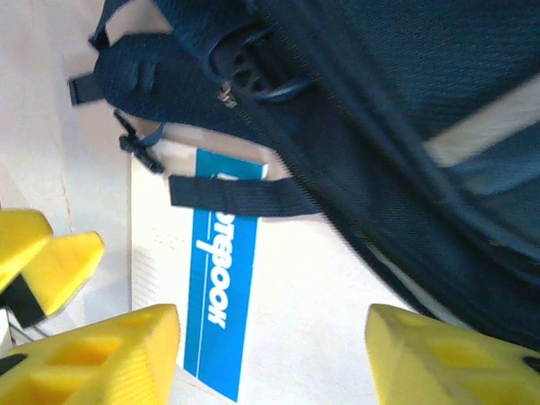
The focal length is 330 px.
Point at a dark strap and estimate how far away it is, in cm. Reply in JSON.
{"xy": [242, 197], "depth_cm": 22.1}
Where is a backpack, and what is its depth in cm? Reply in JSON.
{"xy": [396, 107], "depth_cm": 10.4}
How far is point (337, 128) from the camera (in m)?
0.134
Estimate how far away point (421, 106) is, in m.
0.099
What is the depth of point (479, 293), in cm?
11.5
